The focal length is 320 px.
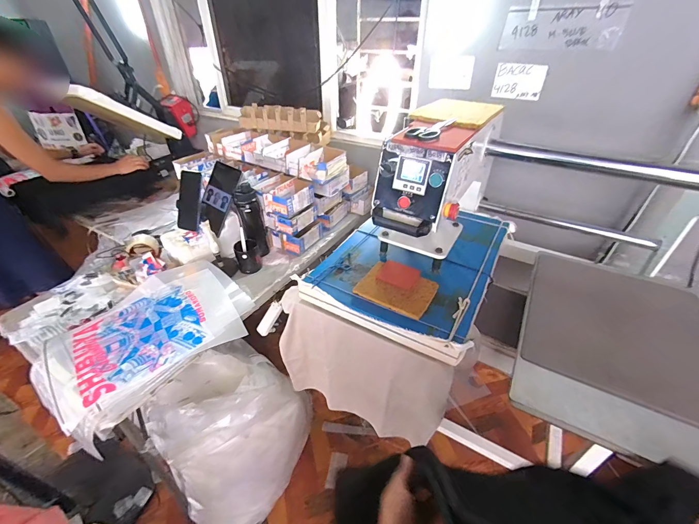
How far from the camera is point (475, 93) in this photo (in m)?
1.198

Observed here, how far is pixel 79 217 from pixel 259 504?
157.6cm

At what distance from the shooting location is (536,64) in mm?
1060

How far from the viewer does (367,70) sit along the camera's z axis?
56.17 inches

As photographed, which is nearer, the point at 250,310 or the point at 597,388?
the point at 597,388

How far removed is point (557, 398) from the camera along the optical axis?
64.0cm

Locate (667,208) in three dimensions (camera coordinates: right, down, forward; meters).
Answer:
(0.886, -0.149, 0.887)

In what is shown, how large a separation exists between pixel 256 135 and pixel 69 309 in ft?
3.194

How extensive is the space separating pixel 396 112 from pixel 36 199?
1.733 meters

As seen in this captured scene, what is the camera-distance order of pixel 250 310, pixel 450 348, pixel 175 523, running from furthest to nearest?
1. pixel 175 523
2. pixel 250 310
3. pixel 450 348

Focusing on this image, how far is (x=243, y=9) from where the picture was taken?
1.797 m

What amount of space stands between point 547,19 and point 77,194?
2098 millimetres

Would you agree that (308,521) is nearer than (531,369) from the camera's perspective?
No

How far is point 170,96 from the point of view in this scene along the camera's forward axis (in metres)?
2.031

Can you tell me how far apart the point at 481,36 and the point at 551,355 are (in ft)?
3.403

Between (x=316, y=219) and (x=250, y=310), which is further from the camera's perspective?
(x=316, y=219)

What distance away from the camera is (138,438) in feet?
2.978

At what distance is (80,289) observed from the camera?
42.90 inches

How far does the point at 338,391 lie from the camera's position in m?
0.984

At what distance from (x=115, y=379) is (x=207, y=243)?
49.8 centimetres

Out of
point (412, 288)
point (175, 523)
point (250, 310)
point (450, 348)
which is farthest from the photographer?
point (175, 523)

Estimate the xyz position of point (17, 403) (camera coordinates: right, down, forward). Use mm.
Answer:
(-1838, 782, 1766)

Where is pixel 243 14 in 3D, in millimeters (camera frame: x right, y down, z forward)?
(-605, -1419, 1827)
